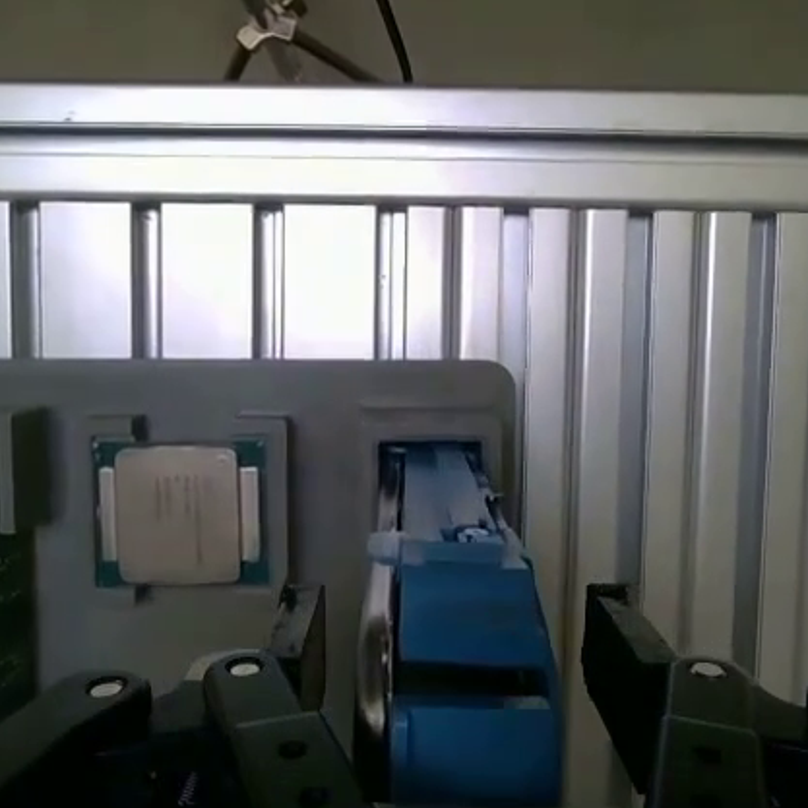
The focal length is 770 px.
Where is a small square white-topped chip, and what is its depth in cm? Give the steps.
Pixel: (177, 493)
Edge pixels: (177, 446), (177, 584)
Size in the image = 584 - 446 = 138 px
Physical size ~ 4.2 cm
Depth = focal length * physical size / size in the image = 770 * 4.2 / 138 = 23.4 cm
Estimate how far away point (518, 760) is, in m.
0.11
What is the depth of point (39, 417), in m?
0.23
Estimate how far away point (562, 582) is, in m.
0.25
